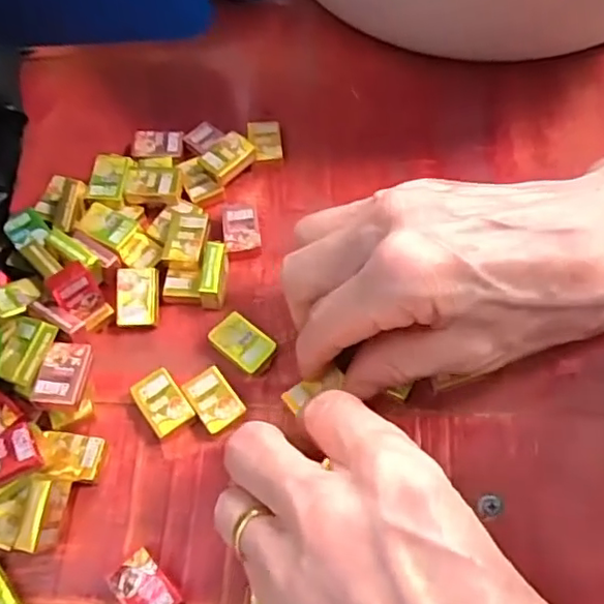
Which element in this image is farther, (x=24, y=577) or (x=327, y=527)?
(x=24, y=577)

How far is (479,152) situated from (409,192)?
12.9cm

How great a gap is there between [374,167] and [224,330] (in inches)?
4.60

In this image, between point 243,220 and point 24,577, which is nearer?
point 24,577

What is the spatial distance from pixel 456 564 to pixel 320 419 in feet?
0.19

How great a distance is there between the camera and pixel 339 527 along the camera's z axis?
158mm

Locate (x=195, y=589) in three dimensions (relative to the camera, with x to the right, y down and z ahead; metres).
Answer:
(-0.038, 0.102, 0.223)

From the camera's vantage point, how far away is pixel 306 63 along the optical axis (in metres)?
0.34

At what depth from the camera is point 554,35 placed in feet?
0.99

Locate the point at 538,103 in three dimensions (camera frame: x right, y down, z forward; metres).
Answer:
(0.123, -0.103, 0.327)

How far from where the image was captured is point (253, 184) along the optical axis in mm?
307

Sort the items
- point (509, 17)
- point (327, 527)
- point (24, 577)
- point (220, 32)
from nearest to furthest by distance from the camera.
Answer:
point (327, 527)
point (24, 577)
point (509, 17)
point (220, 32)

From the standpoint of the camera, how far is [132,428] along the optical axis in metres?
0.25

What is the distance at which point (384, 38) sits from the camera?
334mm

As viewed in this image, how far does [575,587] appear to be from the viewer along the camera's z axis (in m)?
0.22

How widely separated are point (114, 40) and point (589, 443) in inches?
12.10

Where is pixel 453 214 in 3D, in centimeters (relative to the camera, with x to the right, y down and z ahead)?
(4.8, -2.8, 19.8)

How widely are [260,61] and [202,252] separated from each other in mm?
139

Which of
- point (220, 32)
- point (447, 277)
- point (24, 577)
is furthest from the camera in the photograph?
point (220, 32)

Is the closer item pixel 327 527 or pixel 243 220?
pixel 327 527

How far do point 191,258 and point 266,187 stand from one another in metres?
0.06

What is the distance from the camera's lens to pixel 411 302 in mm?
188

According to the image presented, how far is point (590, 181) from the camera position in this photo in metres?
0.21
